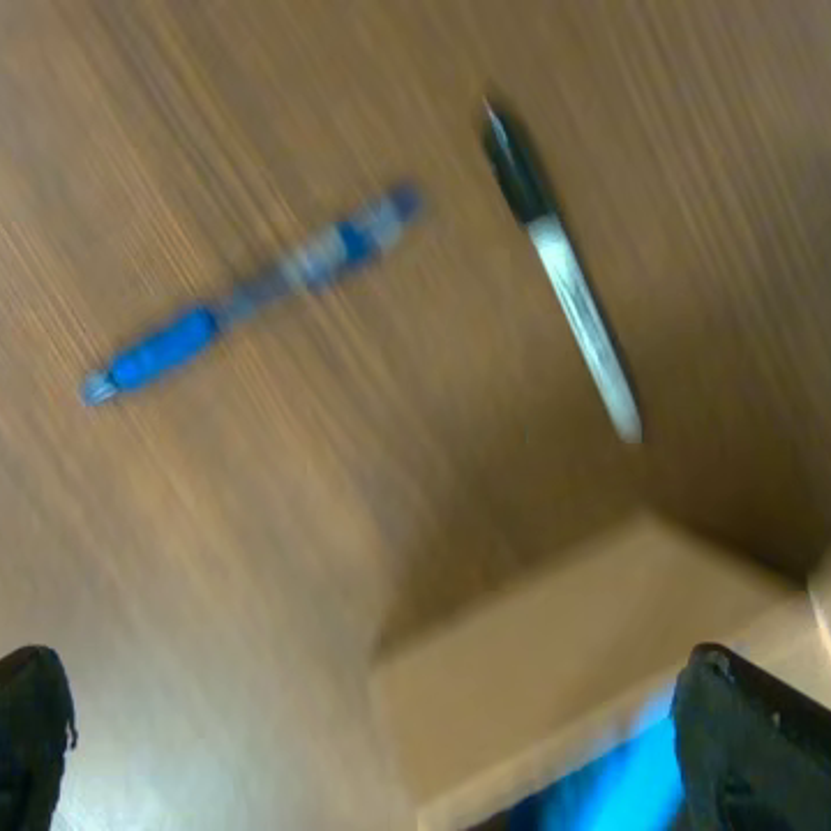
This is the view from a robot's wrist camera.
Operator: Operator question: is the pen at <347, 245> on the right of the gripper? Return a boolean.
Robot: false
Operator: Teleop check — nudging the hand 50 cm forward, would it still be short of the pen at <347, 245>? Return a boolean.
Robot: false
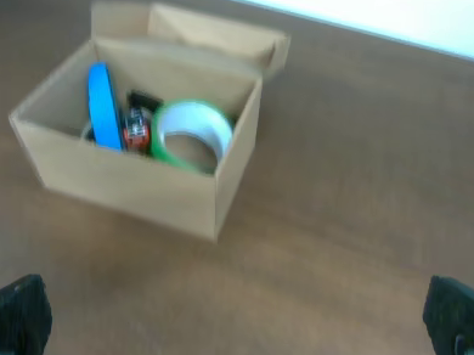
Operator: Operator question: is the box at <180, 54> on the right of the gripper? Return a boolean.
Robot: false
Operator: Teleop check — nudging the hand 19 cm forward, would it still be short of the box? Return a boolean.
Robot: true
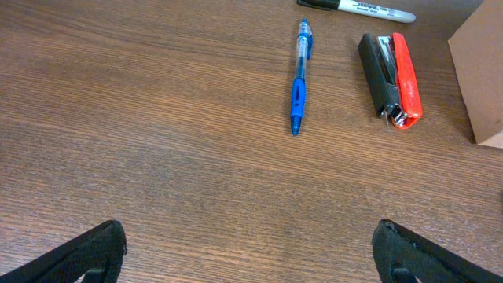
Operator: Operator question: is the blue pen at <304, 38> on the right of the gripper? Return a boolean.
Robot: true
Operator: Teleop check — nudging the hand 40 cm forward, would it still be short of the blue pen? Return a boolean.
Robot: false
